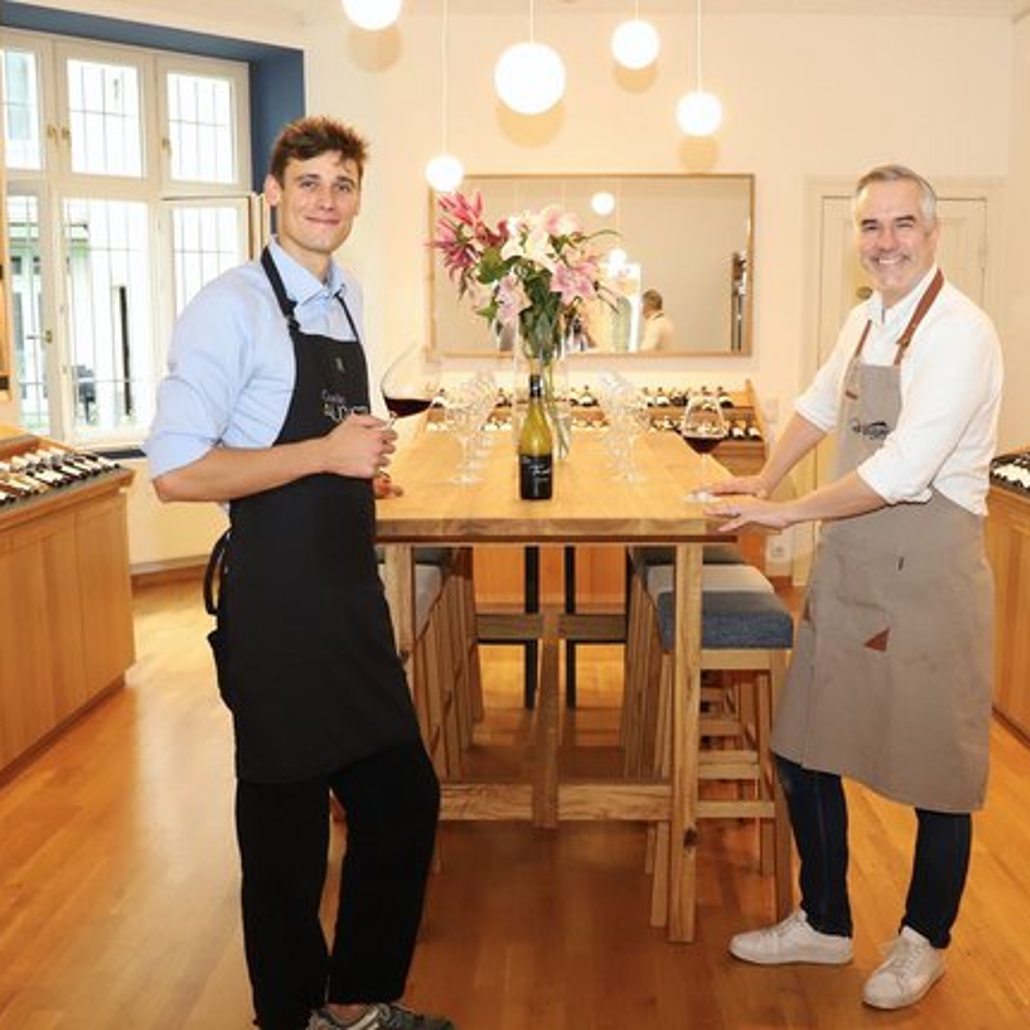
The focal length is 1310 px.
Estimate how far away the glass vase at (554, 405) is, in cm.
319.3
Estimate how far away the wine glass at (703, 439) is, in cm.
369.1
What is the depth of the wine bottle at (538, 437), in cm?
300.0
